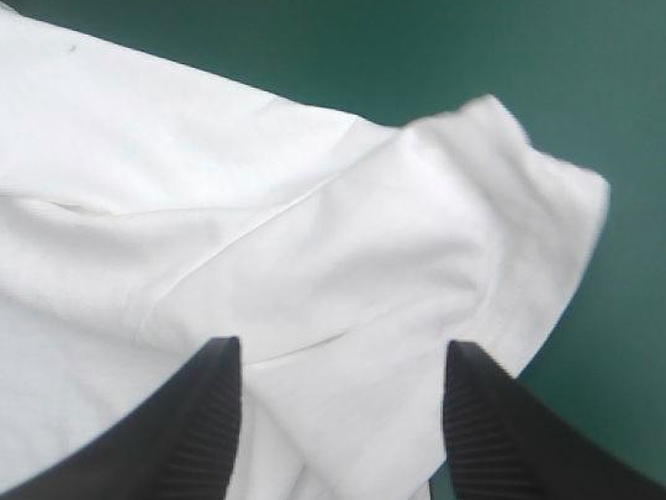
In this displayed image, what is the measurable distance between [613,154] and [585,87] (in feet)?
0.101

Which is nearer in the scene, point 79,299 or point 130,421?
point 130,421

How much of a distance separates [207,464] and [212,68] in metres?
0.245

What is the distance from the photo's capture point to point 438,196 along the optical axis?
0.252 meters

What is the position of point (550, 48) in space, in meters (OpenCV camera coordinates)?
(0.091, -0.084, 0.253)

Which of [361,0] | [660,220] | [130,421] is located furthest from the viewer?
[361,0]

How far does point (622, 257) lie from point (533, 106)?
70 millimetres

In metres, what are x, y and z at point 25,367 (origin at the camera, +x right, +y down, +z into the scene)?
(-0.155, 0.059, 0.314)

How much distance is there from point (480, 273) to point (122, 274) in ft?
0.545

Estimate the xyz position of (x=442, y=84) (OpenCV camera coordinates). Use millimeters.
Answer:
(48, -73, 266)

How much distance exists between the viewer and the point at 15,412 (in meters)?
0.313

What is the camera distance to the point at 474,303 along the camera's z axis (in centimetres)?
24.7

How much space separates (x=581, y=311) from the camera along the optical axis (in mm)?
235

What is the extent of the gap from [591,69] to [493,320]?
0.109 meters

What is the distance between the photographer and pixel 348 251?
0.845 ft

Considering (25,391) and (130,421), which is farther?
(25,391)

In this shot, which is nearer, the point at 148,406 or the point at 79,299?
the point at 148,406

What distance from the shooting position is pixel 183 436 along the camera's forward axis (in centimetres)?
8.5

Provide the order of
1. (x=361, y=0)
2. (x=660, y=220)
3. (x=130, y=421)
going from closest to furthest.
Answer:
(x=130, y=421) < (x=660, y=220) < (x=361, y=0)

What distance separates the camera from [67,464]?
7.7 cm

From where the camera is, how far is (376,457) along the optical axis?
0.248 metres

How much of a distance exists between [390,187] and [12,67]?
0.228 metres

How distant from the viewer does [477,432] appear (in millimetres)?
99
